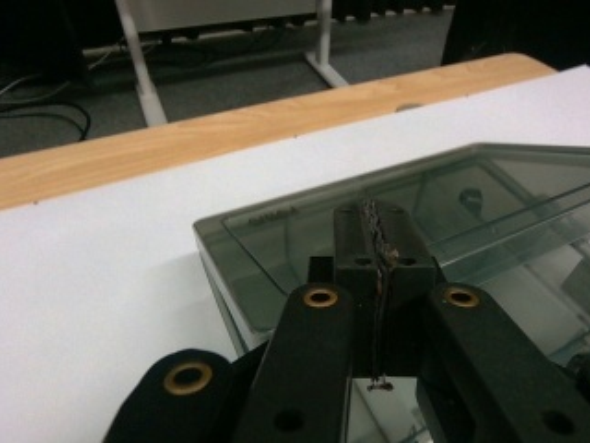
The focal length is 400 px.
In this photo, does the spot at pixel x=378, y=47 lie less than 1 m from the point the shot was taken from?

No.

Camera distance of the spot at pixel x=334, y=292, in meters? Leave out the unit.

0.071

